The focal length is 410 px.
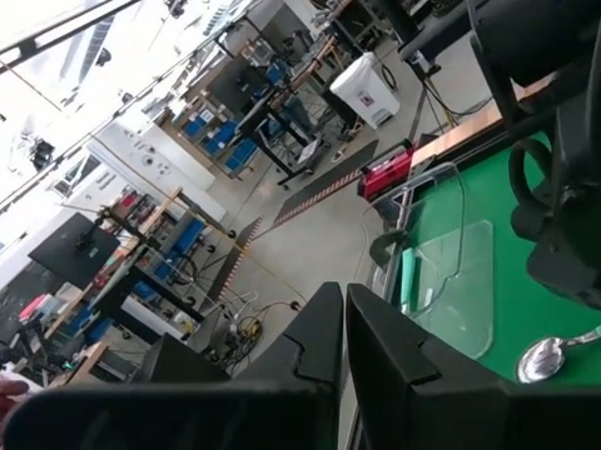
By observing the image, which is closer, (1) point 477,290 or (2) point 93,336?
(1) point 477,290

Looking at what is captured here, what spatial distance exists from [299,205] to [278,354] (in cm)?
423.1

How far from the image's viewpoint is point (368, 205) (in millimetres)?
3061

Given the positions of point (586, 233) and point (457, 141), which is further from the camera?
point (457, 141)

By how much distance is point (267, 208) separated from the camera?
5.149 meters

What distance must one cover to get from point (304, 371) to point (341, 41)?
5583 millimetres

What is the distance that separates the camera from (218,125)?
19.009 ft

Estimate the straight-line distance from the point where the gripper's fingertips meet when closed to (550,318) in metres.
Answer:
0.384

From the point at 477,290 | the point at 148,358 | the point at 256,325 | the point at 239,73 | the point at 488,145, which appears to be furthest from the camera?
the point at 239,73

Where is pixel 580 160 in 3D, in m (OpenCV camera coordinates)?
(0.126, -0.029, 0.179)

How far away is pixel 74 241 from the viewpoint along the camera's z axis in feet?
9.897

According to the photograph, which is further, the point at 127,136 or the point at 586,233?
the point at 127,136

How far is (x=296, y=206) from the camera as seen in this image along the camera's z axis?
440.1cm

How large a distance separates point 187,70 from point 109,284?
11.383ft

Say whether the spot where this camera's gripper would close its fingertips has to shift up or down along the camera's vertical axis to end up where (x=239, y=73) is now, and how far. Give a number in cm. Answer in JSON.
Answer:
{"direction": "up", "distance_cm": 170.4}

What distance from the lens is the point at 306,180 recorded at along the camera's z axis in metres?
4.795

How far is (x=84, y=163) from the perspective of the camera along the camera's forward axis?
5136 millimetres

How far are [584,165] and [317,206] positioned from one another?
12.204ft

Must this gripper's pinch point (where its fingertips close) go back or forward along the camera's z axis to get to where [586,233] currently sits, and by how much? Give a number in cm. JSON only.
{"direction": "forward", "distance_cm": 9.3}

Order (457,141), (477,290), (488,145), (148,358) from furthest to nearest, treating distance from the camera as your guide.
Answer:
(148,358) > (457,141) > (488,145) > (477,290)

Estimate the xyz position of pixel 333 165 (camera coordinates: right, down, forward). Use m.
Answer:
(0.358, -0.638, 4.367)

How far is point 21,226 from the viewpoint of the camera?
4.659 meters

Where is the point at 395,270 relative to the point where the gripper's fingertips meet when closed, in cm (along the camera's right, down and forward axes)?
(13.8, 5.2, 53.1)

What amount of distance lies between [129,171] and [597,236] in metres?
5.602

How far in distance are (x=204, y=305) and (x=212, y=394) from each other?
402.6 centimetres

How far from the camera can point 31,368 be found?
2.799 m

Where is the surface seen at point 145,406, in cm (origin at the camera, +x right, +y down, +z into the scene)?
(-1.3, 1.6, 3.5)
